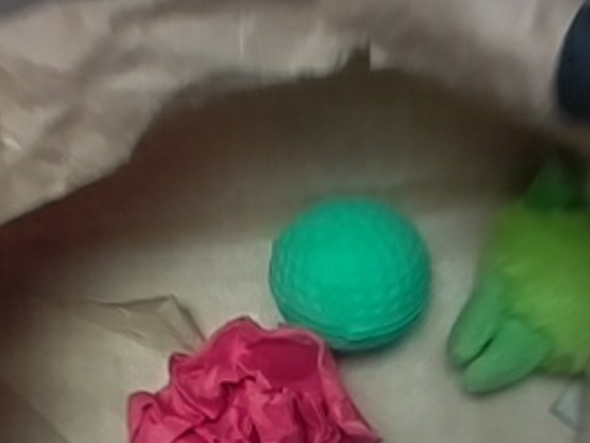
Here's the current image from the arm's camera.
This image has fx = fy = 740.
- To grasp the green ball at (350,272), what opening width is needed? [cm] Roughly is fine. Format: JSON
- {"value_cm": 4}
